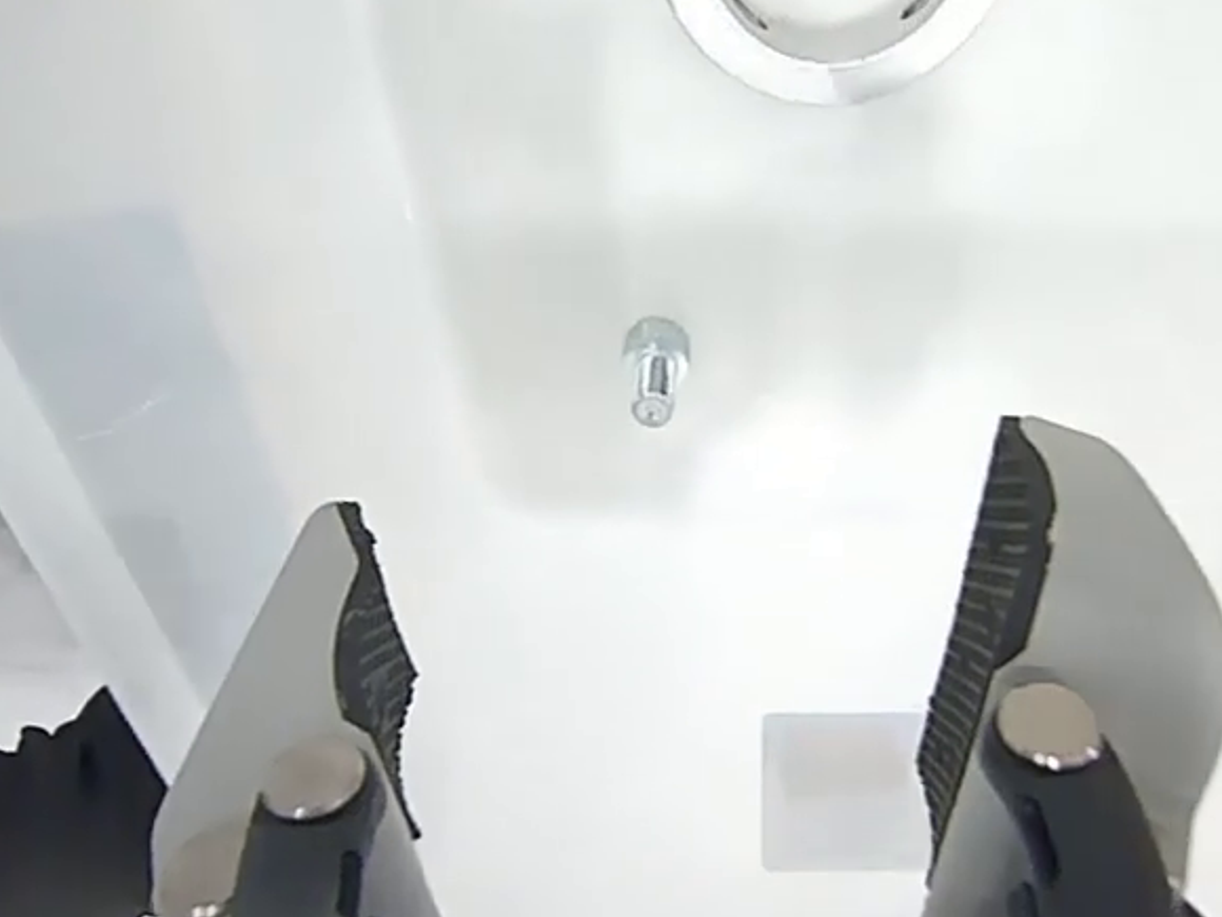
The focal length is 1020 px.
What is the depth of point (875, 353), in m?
0.188
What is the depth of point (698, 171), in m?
0.166
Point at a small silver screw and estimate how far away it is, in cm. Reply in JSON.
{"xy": [658, 350], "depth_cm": 18.6}
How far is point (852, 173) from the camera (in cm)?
16.6
